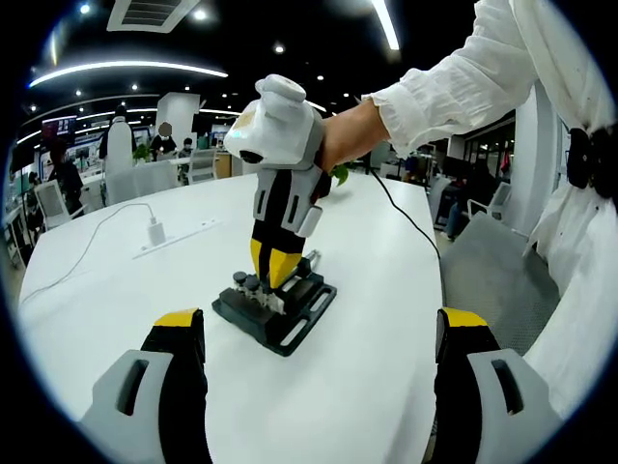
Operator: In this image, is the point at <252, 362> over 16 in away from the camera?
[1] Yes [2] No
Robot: 2
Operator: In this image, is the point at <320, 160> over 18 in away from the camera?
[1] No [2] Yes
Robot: 1
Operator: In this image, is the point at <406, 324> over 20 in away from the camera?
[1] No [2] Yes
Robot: 1
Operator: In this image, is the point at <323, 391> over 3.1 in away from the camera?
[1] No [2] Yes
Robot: 2
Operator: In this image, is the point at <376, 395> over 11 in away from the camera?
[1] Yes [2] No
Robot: 2
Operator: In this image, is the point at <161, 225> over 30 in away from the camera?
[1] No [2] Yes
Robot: 1
